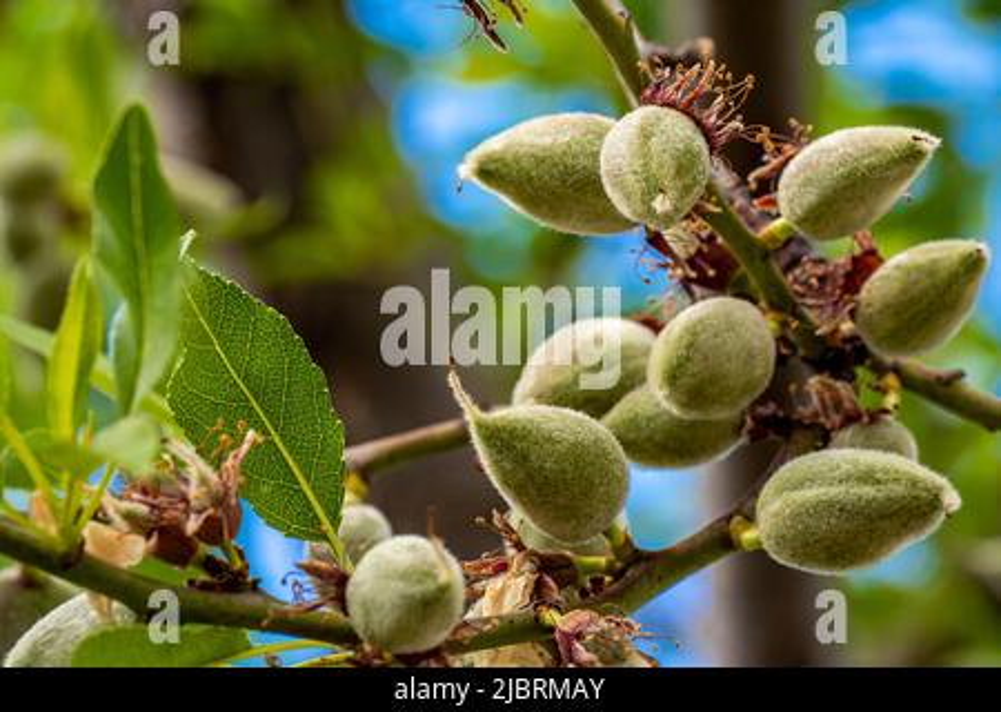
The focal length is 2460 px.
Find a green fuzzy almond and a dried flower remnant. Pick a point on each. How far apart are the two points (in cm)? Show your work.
Green fuzzy almond: pixel (848, 508), depth ~ 36.9 cm
Dried flower remnant: pixel (183, 501), depth ~ 36.5 cm
Gap across the image ~ 9.9 cm
Depth gap = 36.9 - 36.5 = 0.4 cm
Distance = sqrt(gap across the image**2 + depth gap**2) = sqrt(9.9**2 + 0.4**2) = 9.9 cm
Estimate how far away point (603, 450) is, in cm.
37.1
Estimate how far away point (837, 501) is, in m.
0.369
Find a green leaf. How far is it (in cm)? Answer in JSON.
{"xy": [139, 256], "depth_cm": 33.9}
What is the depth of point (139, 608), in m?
0.341
